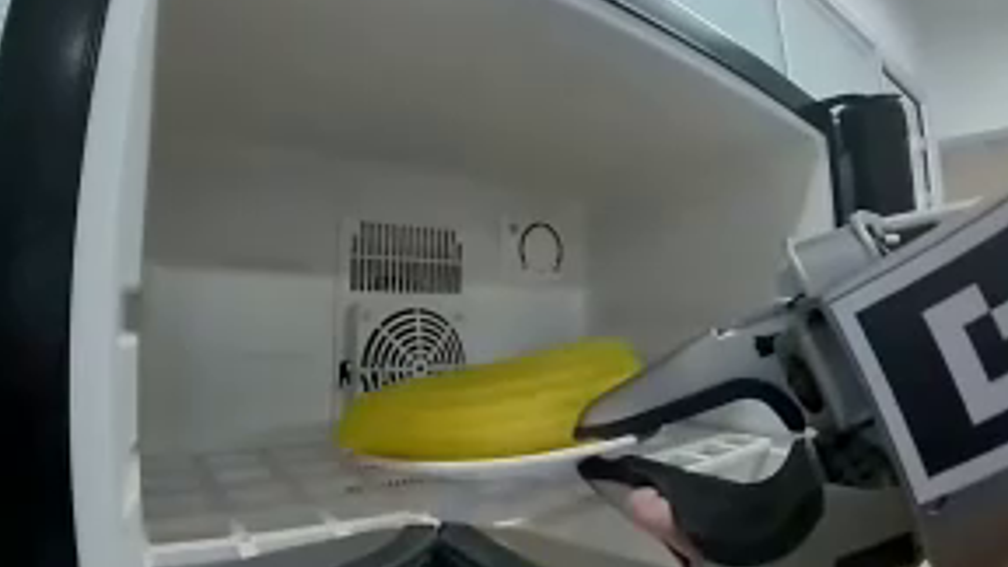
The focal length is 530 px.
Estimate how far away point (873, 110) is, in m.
0.263
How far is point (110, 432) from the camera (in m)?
0.093
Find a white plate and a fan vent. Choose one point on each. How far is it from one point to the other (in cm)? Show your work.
White plate: at (502, 470), depth ≈ 19.9 cm
Fan vent: at (411, 344), depth ≈ 34.7 cm
Difference in the image plane ≈ 5.2 cm
Depth difference = 34.7 - 19.9 = 14.8 cm
Distance = sqrt(difference in the image plane^2 + depth difference^2) = sqrt(5.2^2 + 14.8^2) = 15.7 cm
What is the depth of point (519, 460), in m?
0.200
